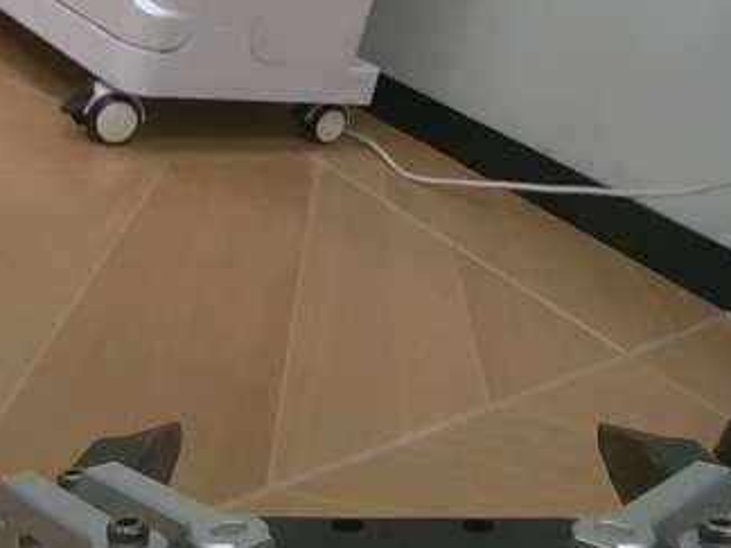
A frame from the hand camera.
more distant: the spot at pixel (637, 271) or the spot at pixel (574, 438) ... The spot at pixel (637, 271).
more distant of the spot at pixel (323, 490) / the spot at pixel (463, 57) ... The spot at pixel (463, 57).
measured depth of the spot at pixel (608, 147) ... 101.0cm.
